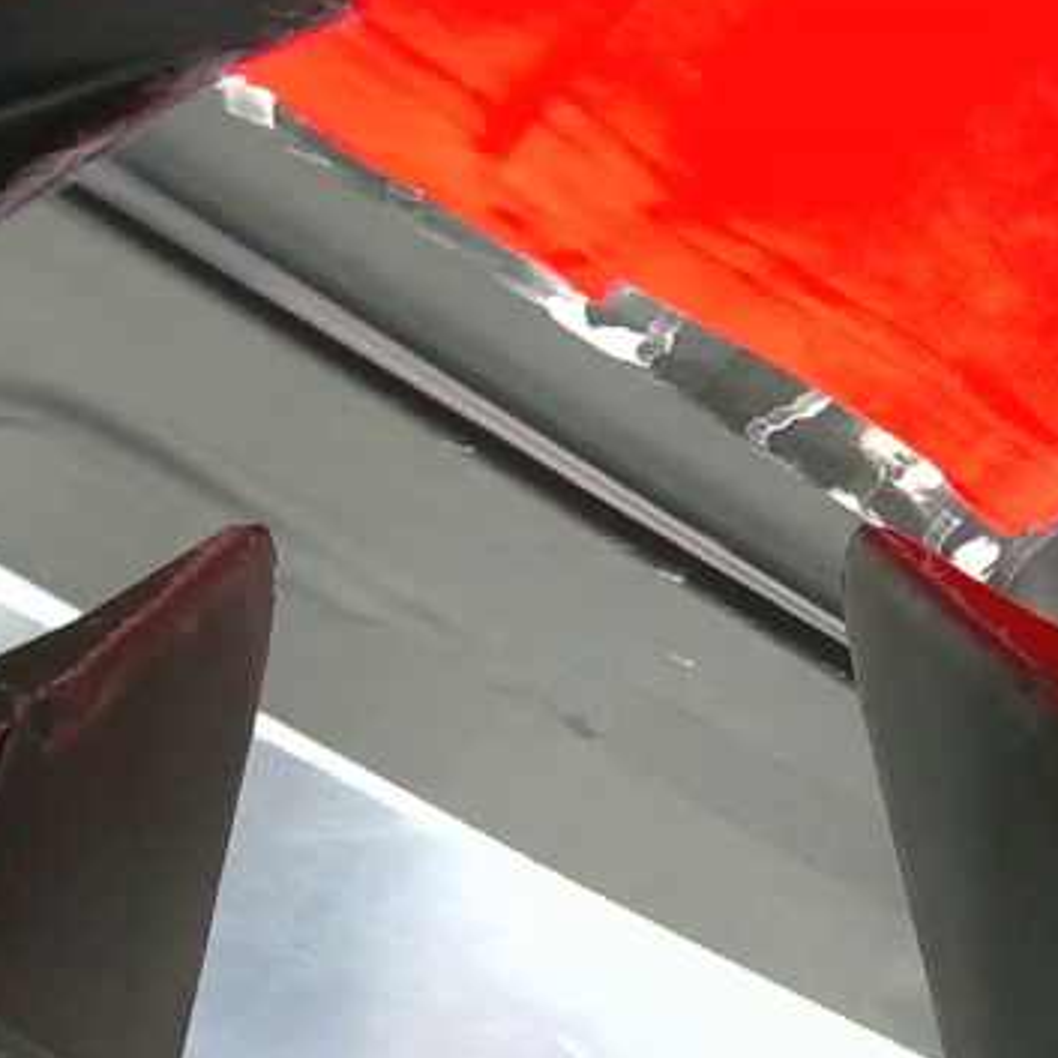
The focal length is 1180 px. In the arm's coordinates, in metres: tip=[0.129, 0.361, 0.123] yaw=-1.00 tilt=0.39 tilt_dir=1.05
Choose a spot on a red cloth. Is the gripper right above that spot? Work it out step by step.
Red cloth: at (972, 34)
Spot straight below the gripper: (651, 261)
Error right in the picture ≈ 0.054 m
Error up in the picture ≈ 0.046 m
Picture right, in the arm's axes = (cos(yaw), sin(yaw)) = (cos(-1.00), sin(-1.00)) = (0.540, -0.841)
Picture up, in the arm's axes = (-sin(yaw), cos(yaw)) = (0.841, 0.540)
Move = error right × picture right + error up × picture up = 0.054 × (0.540, -0.841) + 0.046 × (0.841, 0.540) = (0.068, -0.021) m
Target = tip + move = (0.129, 0.361) + (0.068, -0.021) = (0.197, 0.340) m
Length of the move = √(0.068² + (-0.021)²) = 0.071 m
Lined up (within 0.02 m)? 0.071 ≥ 0.02, so no
